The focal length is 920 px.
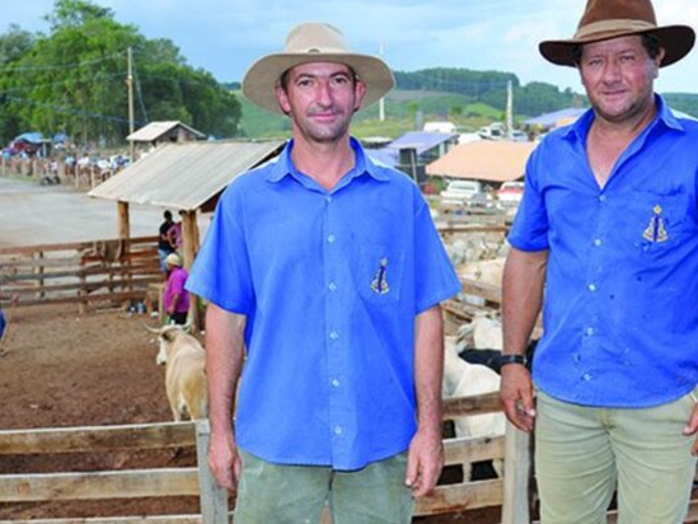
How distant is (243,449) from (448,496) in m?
2.05

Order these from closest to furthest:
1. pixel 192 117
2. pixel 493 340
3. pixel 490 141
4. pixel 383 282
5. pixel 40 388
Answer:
1. pixel 383 282
2. pixel 493 340
3. pixel 40 388
4. pixel 490 141
5. pixel 192 117

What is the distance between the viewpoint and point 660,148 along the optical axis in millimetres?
2995

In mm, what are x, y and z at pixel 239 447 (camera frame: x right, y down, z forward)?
(-355, 601, 2950)

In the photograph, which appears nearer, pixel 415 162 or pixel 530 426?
pixel 530 426

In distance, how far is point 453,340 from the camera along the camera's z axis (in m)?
10.6

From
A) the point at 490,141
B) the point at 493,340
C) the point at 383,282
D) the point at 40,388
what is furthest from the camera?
the point at 490,141

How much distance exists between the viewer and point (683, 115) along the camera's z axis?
3.05 metres

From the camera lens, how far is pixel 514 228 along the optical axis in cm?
334

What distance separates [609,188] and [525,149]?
46.3m

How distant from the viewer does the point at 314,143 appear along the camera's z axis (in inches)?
115

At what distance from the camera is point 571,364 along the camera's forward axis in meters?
3.05

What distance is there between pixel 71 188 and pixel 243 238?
50589 mm

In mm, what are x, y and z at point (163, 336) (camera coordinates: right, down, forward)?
(-2325, 931, 11387)

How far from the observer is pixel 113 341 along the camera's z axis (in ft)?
49.0

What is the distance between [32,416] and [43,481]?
6.74 metres

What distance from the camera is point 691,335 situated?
9.82 ft

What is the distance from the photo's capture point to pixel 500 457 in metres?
4.86

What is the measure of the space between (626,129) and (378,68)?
33.0 inches

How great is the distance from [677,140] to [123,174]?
1686 cm

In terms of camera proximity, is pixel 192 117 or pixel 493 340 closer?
pixel 493 340

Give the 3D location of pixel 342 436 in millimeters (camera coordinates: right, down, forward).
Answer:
(-20, 540, 2817)
